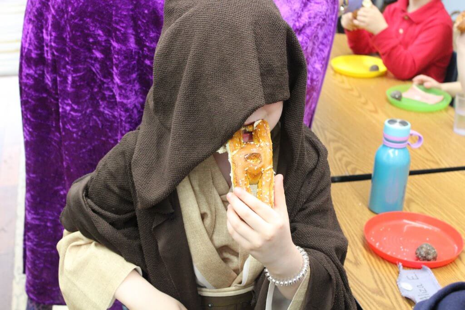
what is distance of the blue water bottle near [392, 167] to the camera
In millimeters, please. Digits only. 1654
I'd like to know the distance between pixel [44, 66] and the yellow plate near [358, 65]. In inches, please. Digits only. 47.7
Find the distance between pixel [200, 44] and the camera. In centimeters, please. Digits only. 123.9
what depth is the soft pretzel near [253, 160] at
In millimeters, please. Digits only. 1302
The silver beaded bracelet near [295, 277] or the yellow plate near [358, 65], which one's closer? silver beaded bracelet
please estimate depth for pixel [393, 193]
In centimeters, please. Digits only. 167.8
